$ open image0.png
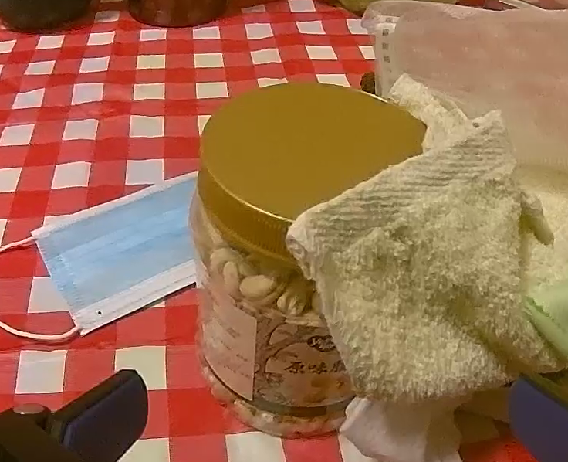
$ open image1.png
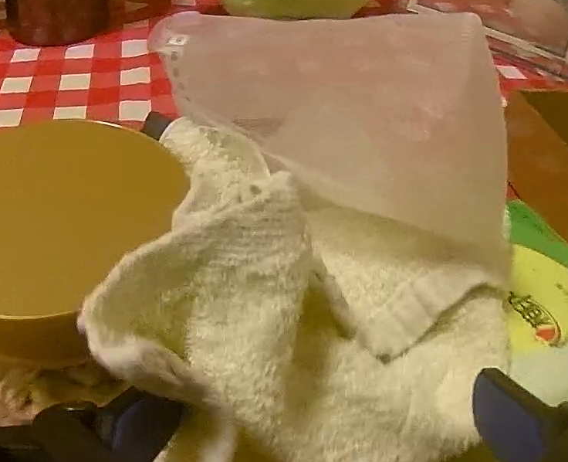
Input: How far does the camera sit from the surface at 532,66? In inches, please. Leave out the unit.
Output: 22.2
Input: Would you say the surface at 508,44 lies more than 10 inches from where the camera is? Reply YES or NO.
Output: YES
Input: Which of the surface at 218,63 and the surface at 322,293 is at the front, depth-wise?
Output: surface at 322,293
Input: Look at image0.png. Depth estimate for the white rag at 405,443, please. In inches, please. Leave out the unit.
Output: 8.1
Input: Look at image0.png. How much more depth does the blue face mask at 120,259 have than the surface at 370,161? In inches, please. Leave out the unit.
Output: 5.3
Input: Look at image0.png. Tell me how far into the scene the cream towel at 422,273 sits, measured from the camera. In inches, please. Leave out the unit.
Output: 7.3
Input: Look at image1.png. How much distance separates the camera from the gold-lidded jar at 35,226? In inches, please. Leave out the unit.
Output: 6.1
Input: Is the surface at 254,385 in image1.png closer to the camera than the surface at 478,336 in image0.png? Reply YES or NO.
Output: YES
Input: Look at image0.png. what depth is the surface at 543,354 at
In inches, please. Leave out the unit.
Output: 7.8
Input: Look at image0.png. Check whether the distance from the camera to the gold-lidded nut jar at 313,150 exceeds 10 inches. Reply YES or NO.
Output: NO
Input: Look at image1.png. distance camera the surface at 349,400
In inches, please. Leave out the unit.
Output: 6.2
